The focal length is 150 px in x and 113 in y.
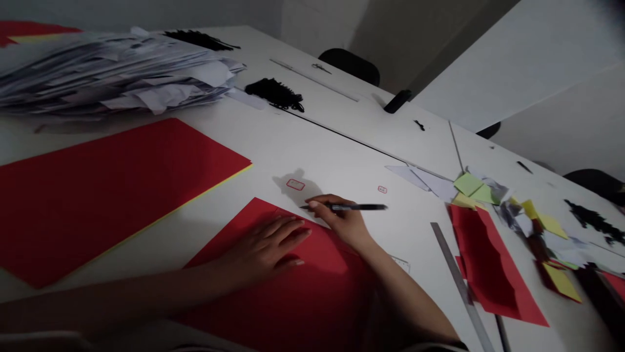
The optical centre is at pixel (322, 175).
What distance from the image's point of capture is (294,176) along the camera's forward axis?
0.35m

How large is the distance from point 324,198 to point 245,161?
0.20 m

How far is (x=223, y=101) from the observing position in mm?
405

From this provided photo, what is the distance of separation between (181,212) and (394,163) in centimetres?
53.1

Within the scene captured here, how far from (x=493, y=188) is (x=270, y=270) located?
832 millimetres

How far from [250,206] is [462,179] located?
703 millimetres

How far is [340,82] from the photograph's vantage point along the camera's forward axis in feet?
2.22

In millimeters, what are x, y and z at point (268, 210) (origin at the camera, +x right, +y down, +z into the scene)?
(-102, 87, 291)

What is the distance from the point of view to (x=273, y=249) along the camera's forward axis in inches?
8.87

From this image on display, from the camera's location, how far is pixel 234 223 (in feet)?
0.85

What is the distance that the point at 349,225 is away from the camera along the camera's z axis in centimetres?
22.4

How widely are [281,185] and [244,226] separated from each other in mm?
119

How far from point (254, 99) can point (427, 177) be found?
24.44 inches

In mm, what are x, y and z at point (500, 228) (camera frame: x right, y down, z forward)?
(602, 236, 519)

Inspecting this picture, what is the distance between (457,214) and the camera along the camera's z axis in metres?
0.46

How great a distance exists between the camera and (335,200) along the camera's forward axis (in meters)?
0.24

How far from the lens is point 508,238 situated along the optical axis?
1.687ft

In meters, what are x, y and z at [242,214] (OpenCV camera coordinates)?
(-0.142, 0.093, 0.275)
